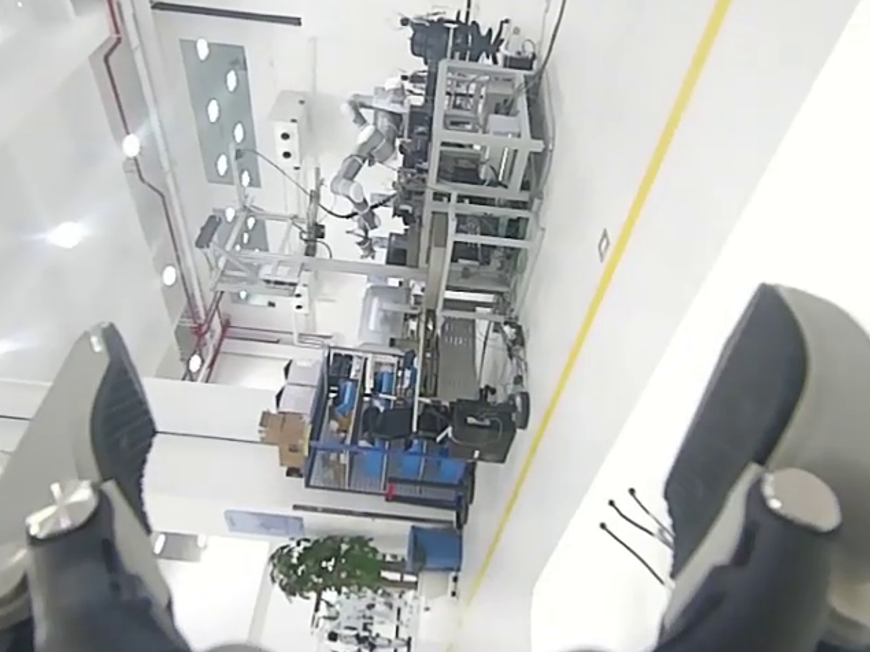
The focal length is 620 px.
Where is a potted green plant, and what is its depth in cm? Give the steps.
Pixel: (317, 563)
Endpoints: (271, 574), (386, 555)
Size in the image = sqrt((386 - 271)^2 + (574 - 555)^2) = 117 px
True size: about 111.5 cm
Depth = focal length * true size / size in the image = 620 * 111.5 / 117 = 590.9 cm
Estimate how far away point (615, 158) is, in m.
2.84
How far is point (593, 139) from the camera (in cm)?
324.2
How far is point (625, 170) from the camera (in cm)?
270.9
